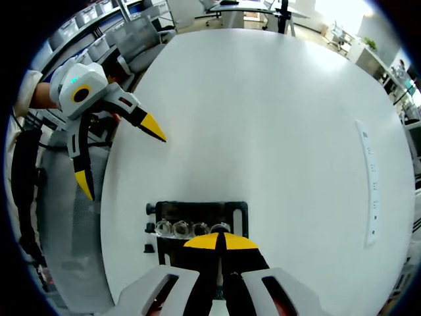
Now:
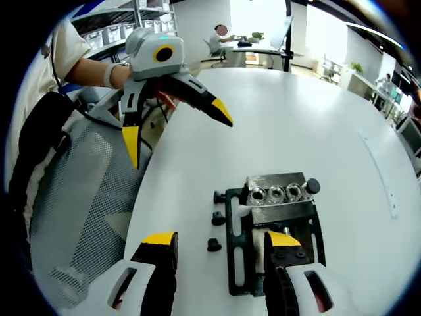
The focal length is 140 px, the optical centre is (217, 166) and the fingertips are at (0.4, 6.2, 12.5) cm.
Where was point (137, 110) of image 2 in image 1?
[80, 153]
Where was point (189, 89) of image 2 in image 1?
[120, 109]
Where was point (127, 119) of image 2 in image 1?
[76, 162]
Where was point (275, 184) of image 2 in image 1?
[185, 218]
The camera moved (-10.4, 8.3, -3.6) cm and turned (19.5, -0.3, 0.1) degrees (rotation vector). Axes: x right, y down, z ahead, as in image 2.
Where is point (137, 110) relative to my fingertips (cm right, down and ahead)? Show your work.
Match in image 1: (80, 153)
Lens distortion: significant, but it mostly cancels in the depth
With the camera's turn undone = (80, 153) rotated by (-19.5, 0.3, -0.1) degrees = (78, 202)
Disparity in y = 202 - 110 = 92 px
Pixels from centre = 202 - 166 = 36 px
Depth = (focal length · move down - pixels from centre · move ahead) / disparity = (140 · 8.3 - 36 · (-3.6)) / 92 = (1162 - (-129.6)) / 92 = 1291.6 / 92 = 14.0 cm
Right of the camera ≈ -9.8 cm
Down from the camera ≈ -6.9 cm
Offset = (right, down, depth) - fingertips = (-9.8, -6.9, 14.0) - (0.4, 6.2, 12.5) = (-10.2, -13.1, 1.5) cm
Between the fingers? no
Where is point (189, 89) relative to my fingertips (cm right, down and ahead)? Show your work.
Match in image 1: (120, 109)
Lens distortion: too large to triangulate
Estimated depth ≈ 18.9 cm
Right of the camera ≈ -4.3 cm
Down from the camera ≈ -11.9 cm
Offset = (right, down, depth) - fingertips = (-4.3, -11.9, 18.9) - (0.4, 6.2, 12.5) = (-4.7, -18.1, 6.4) cm
Between the fingers? no
